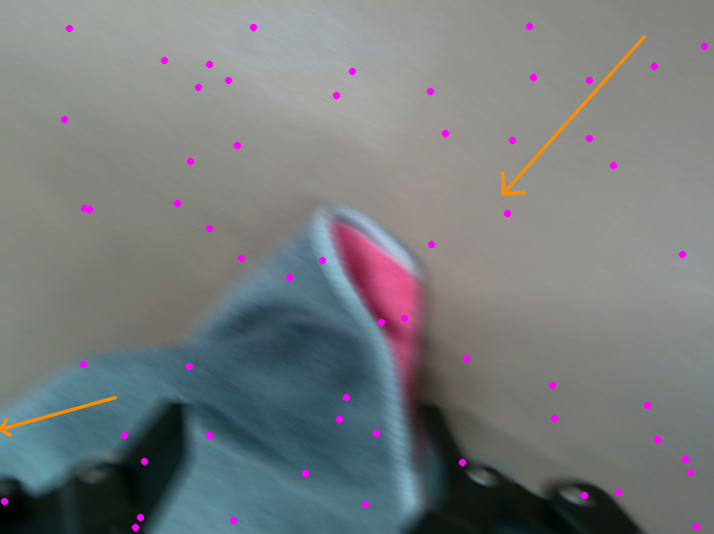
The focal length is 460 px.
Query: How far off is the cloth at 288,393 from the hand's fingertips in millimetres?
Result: ~15 mm
